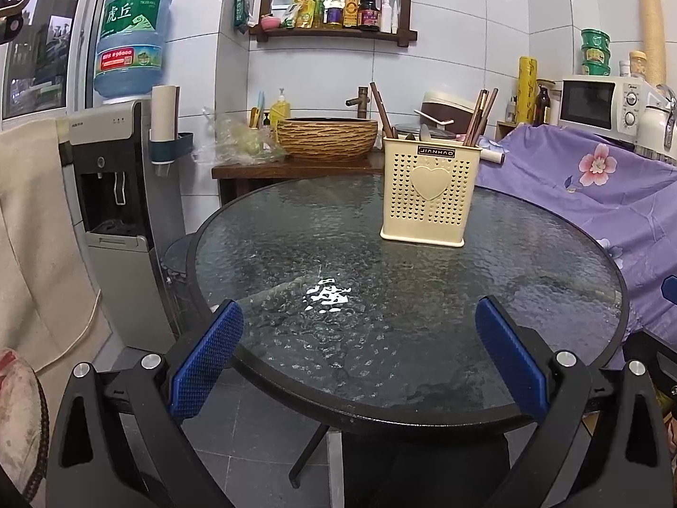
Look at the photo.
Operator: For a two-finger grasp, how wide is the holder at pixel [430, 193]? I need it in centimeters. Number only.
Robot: 13.1
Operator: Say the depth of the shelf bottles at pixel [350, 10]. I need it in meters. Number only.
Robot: 1.061
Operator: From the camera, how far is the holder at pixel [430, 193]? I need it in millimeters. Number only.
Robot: 413
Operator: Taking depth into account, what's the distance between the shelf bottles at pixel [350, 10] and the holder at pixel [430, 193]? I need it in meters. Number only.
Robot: 1.102
